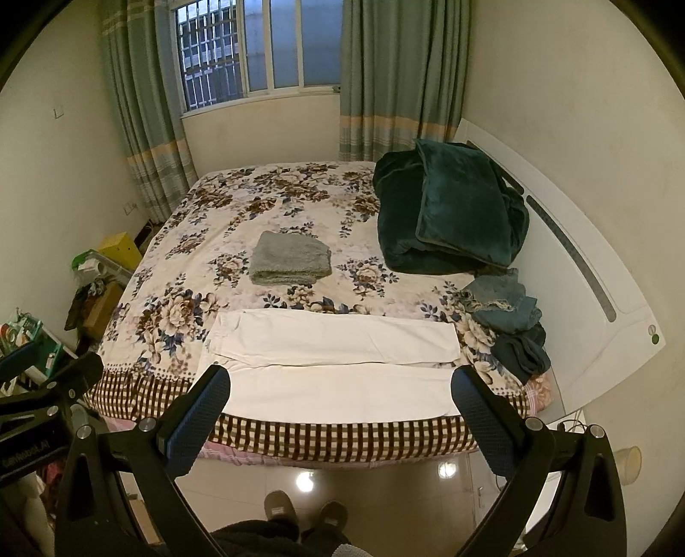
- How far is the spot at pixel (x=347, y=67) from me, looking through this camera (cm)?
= 126.9
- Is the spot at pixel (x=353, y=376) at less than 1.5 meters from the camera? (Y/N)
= Y
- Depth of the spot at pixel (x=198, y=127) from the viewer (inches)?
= 62.7
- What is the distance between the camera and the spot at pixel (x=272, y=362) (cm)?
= 79.0
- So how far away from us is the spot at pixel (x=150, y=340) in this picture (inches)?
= 32.0
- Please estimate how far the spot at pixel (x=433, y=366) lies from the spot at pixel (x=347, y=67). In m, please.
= 1.803
